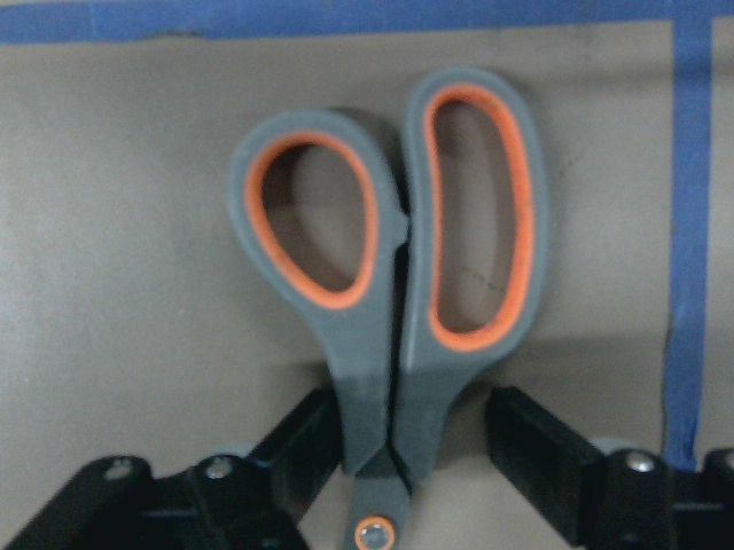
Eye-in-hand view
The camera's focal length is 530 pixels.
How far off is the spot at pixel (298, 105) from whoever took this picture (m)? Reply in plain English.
Looks like 0.143 m.
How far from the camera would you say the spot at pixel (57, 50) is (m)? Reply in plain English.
0.141 m from the camera.
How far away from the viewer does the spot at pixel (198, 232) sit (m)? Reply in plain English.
I'd say 0.144 m.
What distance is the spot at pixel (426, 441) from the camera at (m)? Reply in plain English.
Somewhere near 0.129 m.
